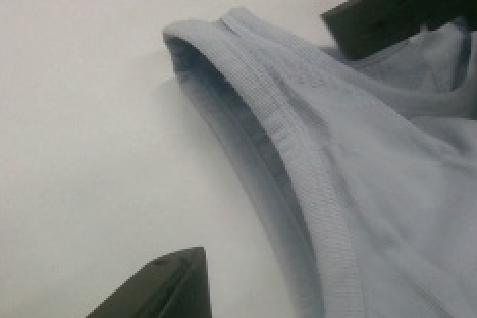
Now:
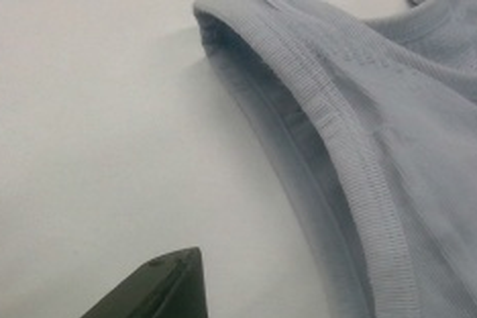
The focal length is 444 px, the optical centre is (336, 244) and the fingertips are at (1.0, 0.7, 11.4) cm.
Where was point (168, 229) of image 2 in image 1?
[142, 244]
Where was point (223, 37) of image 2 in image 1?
[192, 62]
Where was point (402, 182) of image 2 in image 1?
[348, 188]
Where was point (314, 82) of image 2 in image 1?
[272, 101]
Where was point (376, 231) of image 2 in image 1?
[323, 228]
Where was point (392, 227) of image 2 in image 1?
[338, 224]
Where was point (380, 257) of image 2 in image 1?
[327, 250]
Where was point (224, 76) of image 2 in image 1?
[196, 99]
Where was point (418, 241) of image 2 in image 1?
[362, 237]
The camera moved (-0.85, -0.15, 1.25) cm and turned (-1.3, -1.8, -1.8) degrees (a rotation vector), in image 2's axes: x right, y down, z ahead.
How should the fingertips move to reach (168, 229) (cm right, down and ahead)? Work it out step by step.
Match in image 1: (142, 244)
Lens distortion: small
With the camera's turn undone = (142, 244) rotated by (1.3, 1.8, 1.8) degrees = (159, 228)
Shift in x = 159 − 168 = -9 px, too small to triangulate
Depth ≈ 16.5 cm
Right of the camera = (x − centre x) × depth / focal length = (168 − 336) × 16.5 / 444 = -6.2 cm
Down from the camera = (y − centre y) × depth / focal length = (229 − 244) × 16.5 / 444 = -0.6 cm
From the fingertips = (right, down, depth) − fingertips = (-6.2, -0.6, 16.5) − (1.0, 0.7, 11.4) = (-7.2, -1.3, 5.1) cm
Between the fingers? no
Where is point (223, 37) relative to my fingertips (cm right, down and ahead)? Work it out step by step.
Match in image 1: (192, 62)
Lens distortion: small
With the camera's turn undone = (192, 62) rotated by (1.3, 1.8, 1.8) degrees = (212, 48)
Shift in x = 212 − 223 = -11 px
Pixels from centre = 212 − 336 = -124 px
Depth = (focal length × move right − pixels from centre × move ahead) / shift = (444 × (-0.85) − (-124) × 1.25) / (-11) = (-377.4 − (-155)) / (-11) = -222.4 / (-11) = 20.2 cm
Right of the camera = (x − centre x) × depth / focal length = (223 − 336) × 20.2 / 444 = -5.1 cm
Down from the camera = (y − centre y) × depth / focal length = (37 − 244) × 20.2 / 444 = -9.4 cm
From the fingertips = (right, down, depth) − fingertips = (-5.1, -9.4, 20.2) − (1.0, 0.7, 11.4) = (-6.1, -10.1, 8.8) cm
Between the fingers? no
